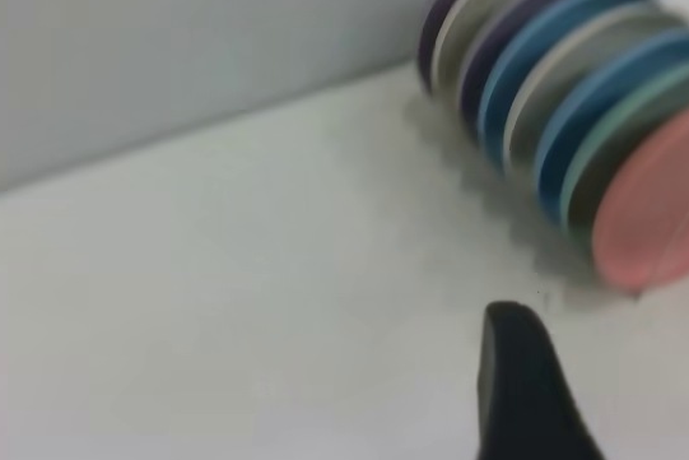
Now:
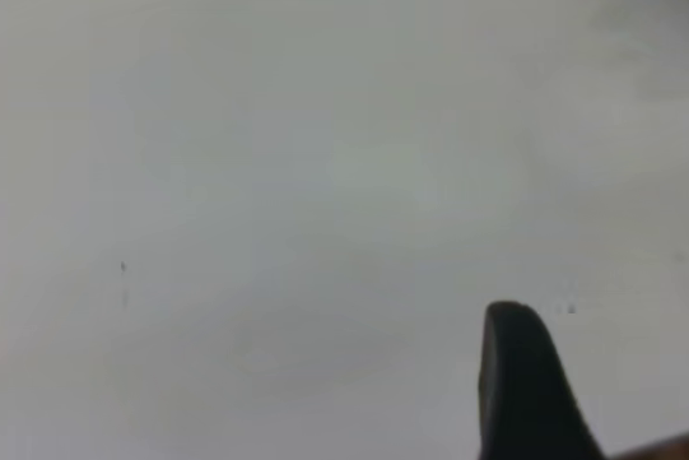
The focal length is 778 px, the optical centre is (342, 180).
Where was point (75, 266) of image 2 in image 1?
out of view
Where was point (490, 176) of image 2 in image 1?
out of view
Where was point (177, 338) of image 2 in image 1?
out of view
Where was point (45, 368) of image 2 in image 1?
out of view
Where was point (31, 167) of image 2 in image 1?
out of view
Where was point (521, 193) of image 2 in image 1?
out of view
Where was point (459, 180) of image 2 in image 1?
out of view
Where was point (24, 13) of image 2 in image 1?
out of view
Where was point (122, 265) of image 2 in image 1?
out of view
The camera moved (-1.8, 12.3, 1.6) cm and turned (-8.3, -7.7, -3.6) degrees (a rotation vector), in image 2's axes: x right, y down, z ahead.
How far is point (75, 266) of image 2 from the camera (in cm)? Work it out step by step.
Match in image 1: out of view, so can't triangulate
Depth by eye: about 46.0 cm
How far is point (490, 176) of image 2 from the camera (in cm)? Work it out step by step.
Match in image 1: out of view, so can't triangulate
Depth by eye: about 47.8 cm
